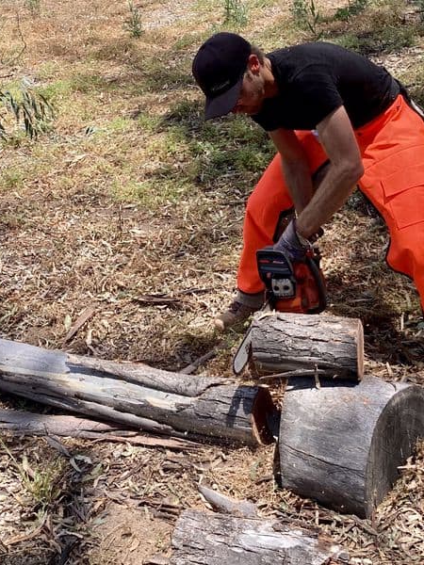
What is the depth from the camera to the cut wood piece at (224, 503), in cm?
255.7
